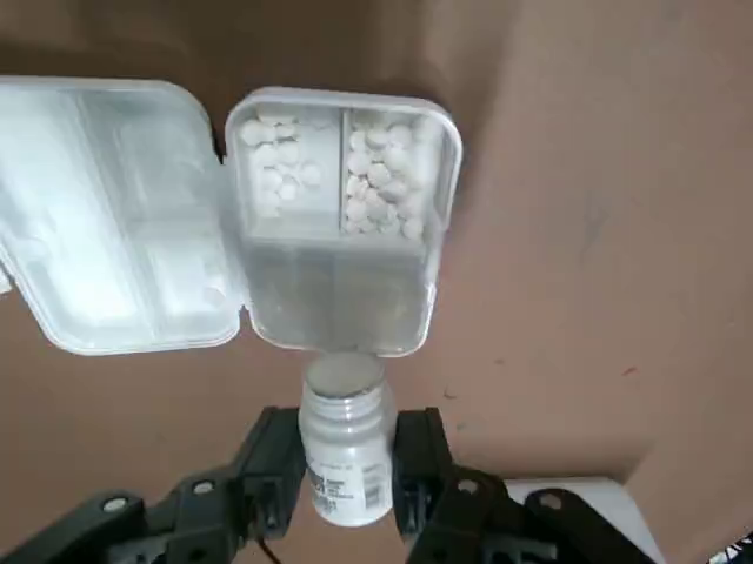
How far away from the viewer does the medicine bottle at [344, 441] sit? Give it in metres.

0.121 m

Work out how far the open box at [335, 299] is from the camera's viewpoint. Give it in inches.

7.3 in

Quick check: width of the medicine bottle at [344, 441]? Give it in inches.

1.0 in

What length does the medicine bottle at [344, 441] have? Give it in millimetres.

53 mm

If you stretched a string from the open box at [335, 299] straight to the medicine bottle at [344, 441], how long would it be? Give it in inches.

2.9 in

